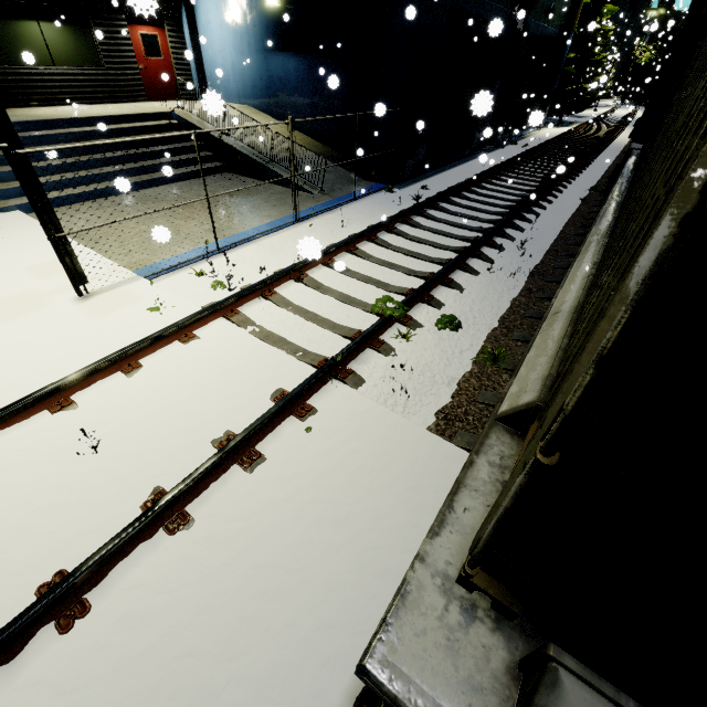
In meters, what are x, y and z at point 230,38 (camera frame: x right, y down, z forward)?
(-4.68, -11.97, 13.42)

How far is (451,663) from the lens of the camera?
119 cm

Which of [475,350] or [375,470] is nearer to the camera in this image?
[375,470]

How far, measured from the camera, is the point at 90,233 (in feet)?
25.0

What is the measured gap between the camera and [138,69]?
13.2m

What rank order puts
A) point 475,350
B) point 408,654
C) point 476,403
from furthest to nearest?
point 475,350, point 476,403, point 408,654

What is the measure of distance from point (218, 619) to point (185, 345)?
322cm

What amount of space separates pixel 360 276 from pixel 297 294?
1272mm

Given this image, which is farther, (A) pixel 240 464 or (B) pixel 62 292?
(B) pixel 62 292

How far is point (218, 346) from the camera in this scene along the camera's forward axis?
15.3 ft

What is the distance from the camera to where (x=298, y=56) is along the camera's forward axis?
40.2 feet

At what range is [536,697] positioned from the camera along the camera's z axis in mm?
1021

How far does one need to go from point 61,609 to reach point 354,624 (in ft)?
6.58

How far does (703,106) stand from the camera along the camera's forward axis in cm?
138

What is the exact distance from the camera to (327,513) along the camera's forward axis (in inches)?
119

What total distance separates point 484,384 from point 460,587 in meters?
3.40

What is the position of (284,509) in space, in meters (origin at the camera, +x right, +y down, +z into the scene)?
(-0.59, 1.34, 3.03)

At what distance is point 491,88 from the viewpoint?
1638cm

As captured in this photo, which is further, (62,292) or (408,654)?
(62,292)

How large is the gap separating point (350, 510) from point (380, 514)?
26 cm

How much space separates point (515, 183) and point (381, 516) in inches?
505

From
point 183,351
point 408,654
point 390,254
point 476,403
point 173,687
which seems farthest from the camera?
point 390,254

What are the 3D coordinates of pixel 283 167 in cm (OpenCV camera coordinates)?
(-222, -590, 1120)
